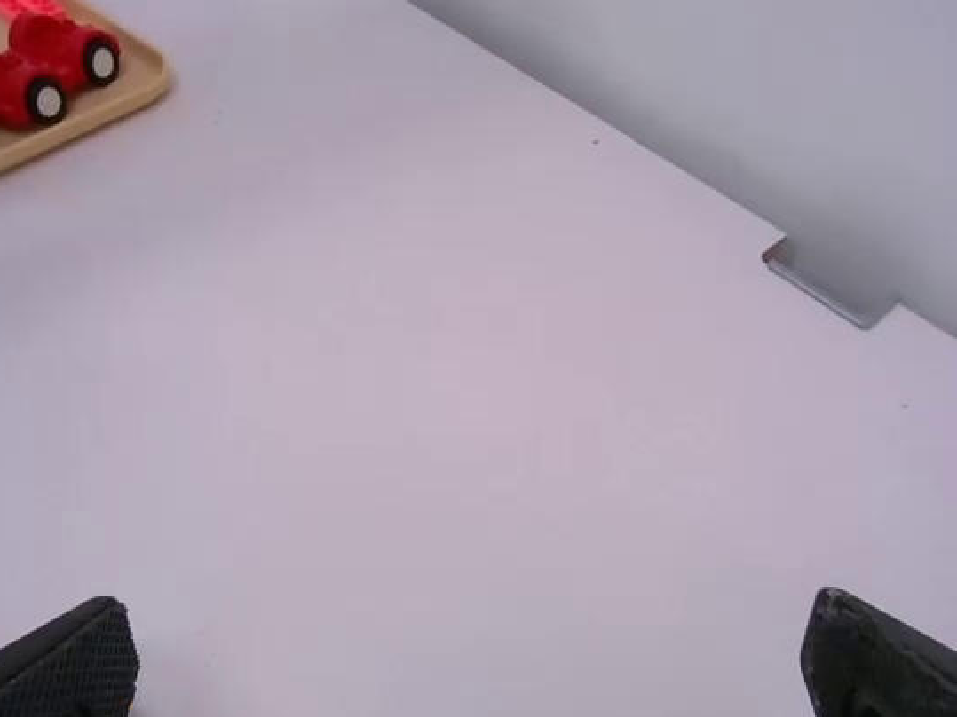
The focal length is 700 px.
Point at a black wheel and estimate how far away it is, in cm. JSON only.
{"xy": [102, 59], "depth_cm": 43.5}
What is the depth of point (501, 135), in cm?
42.8
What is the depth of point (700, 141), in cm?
42.3
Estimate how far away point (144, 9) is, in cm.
51.2
